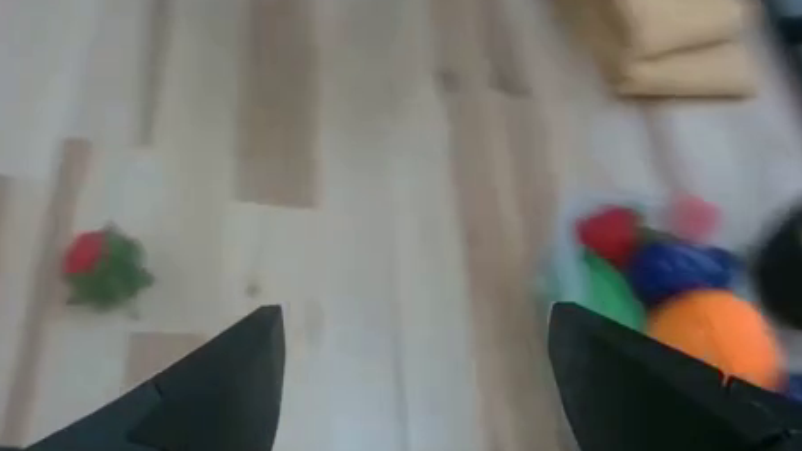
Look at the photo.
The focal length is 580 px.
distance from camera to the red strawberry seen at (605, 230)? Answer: 32 centimeters
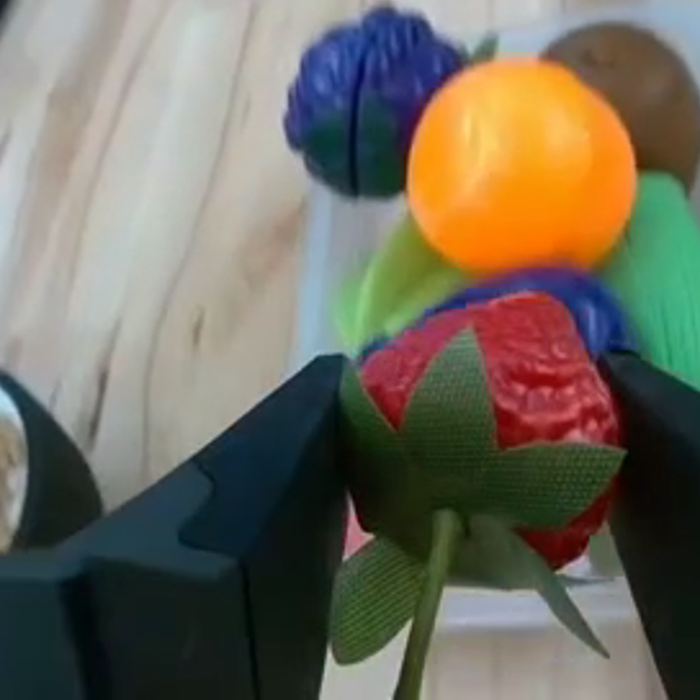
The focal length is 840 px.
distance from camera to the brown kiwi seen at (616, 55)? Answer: 22 centimeters
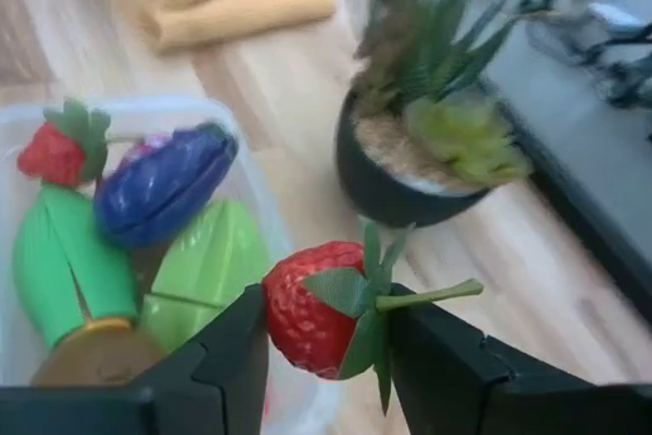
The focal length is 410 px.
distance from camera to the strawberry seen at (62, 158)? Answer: 18 centimeters
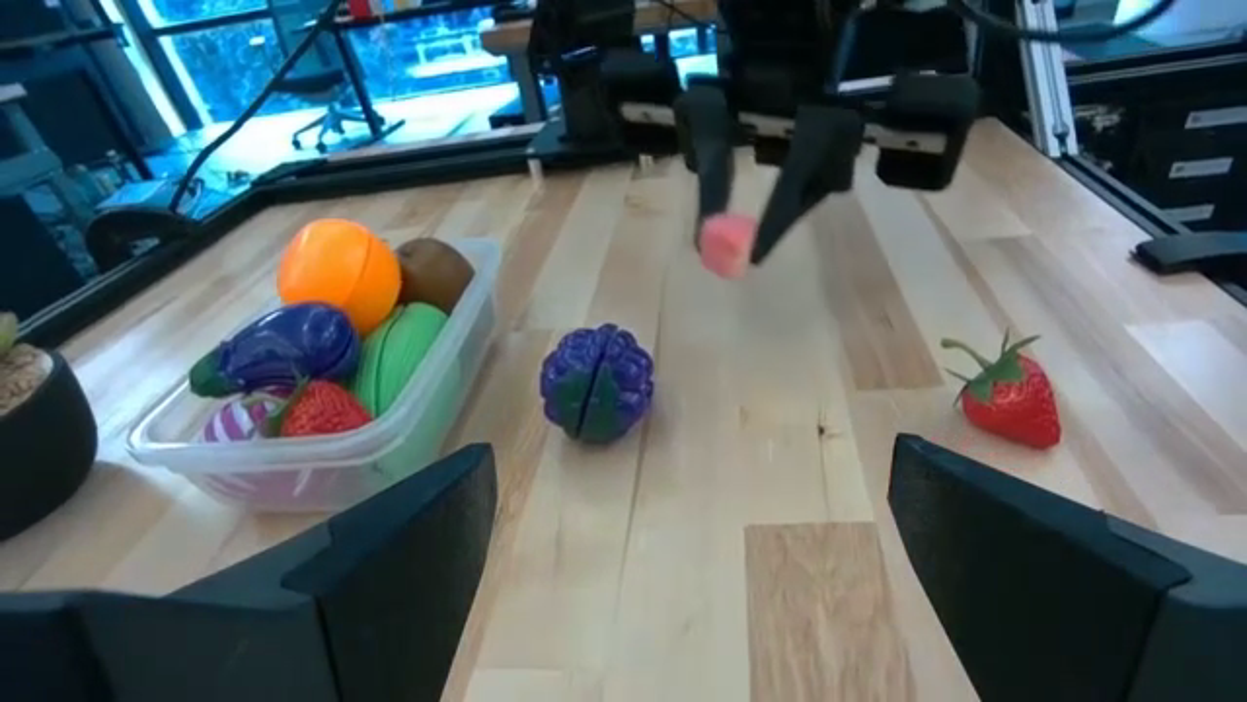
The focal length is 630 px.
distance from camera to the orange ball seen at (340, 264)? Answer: 28 centimeters
